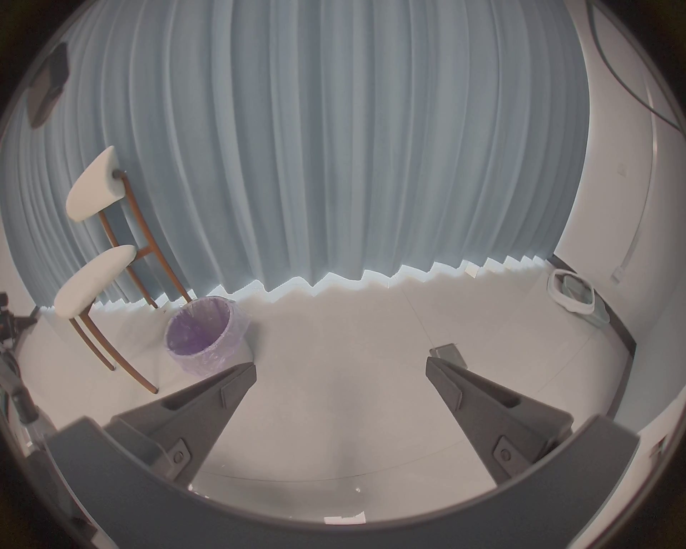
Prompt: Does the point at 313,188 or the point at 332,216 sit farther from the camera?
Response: the point at 332,216

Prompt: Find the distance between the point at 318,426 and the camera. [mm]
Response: 415 millimetres

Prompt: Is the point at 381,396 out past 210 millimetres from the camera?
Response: yep

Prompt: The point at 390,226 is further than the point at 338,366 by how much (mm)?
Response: 185 millimetres

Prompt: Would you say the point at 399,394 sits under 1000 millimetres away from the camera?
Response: yep

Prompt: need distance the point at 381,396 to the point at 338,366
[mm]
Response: 166 millimetres

